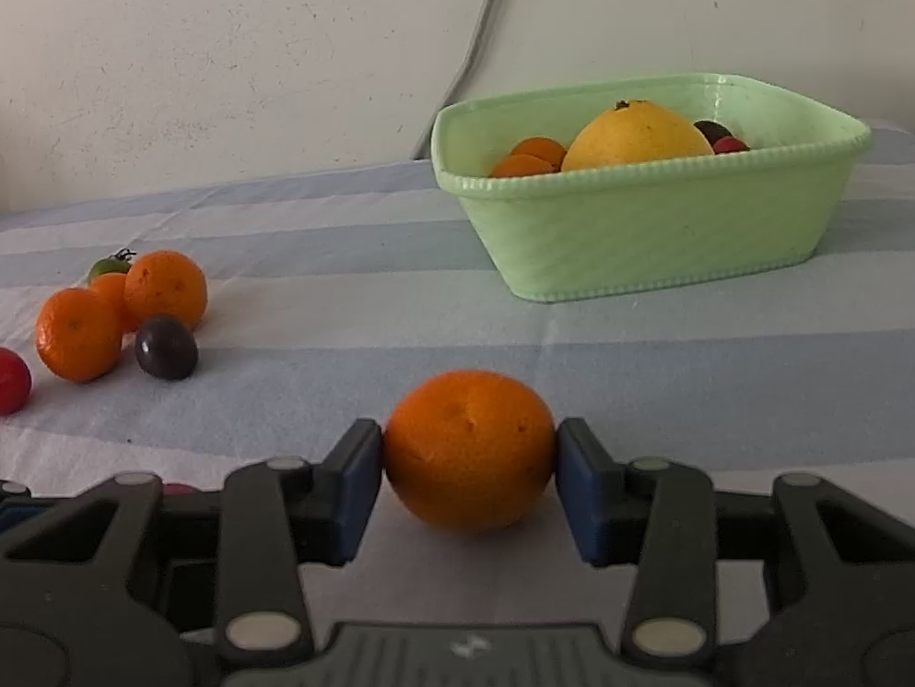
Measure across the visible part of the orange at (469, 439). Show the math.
Physical size ≈ 3.5 cm
Opposite edges: (469, 370), (469, 532)
Apparent size = 532 − 370 = 162 px
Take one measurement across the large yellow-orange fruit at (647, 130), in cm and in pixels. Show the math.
Physical size ≈ 4.9 cm
Opposite edges: (572, 140), (694, 125)
Apparent size = √((694 − 572)² + (140 − 125)²) = 123 px
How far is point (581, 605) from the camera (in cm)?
13.7
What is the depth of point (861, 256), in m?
0.250
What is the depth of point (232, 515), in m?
0.081
